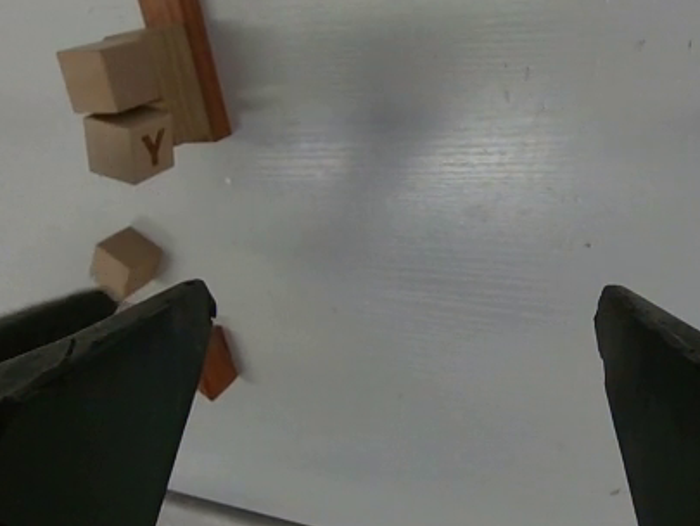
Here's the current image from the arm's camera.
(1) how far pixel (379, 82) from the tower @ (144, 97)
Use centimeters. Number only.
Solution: 11.6
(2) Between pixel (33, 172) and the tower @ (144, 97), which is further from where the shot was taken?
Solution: pixel (33, 172)
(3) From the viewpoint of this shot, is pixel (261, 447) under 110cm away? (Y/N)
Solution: Y
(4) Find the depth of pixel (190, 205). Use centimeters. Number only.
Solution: 44.1
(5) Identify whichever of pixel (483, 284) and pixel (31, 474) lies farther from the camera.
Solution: pixel (483, 284)
